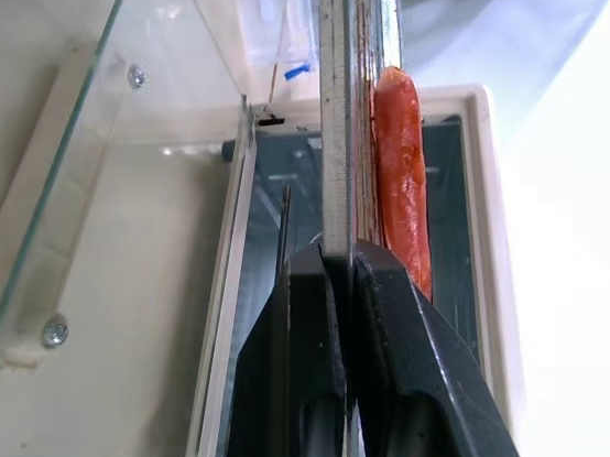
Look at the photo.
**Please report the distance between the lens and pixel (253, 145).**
0.312 metres.

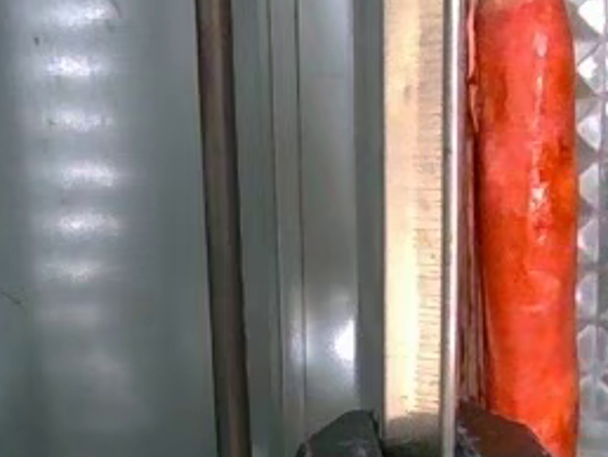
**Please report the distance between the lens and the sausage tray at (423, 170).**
0.080 metres.

